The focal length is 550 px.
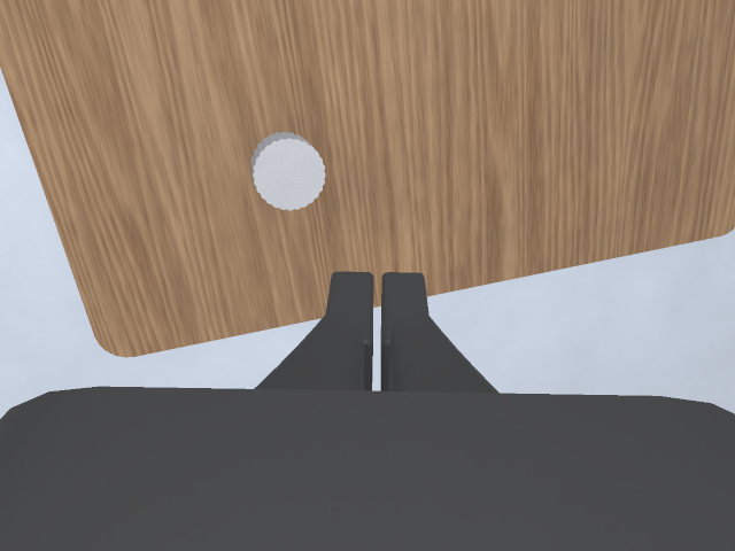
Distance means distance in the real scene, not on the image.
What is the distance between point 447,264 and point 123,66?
0.213 meters

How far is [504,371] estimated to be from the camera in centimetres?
39.7

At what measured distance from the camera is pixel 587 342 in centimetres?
40.5

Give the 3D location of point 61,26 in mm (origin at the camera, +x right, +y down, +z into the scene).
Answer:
(-144, -117, 258)

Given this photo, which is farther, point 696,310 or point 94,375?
point 696,310

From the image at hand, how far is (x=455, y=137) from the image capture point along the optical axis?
322 mm

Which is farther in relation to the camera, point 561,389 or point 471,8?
point 561,389

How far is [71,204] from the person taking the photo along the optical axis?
11.30 inches

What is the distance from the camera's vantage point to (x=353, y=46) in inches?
11.45

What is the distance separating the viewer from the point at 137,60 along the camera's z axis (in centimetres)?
27.0

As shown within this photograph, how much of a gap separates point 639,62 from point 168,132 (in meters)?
0.278

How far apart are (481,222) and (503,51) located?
0.100 metres

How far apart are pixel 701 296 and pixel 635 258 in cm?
7.4

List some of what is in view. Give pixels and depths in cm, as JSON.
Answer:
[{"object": "cap", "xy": [287, 171], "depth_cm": 28.0}]

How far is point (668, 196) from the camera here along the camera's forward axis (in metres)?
0.372

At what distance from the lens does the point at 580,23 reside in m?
0.315

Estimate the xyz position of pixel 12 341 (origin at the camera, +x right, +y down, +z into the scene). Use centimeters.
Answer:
(-20.0, 3.7, 30.7)

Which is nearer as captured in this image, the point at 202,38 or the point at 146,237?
the point at 202,38
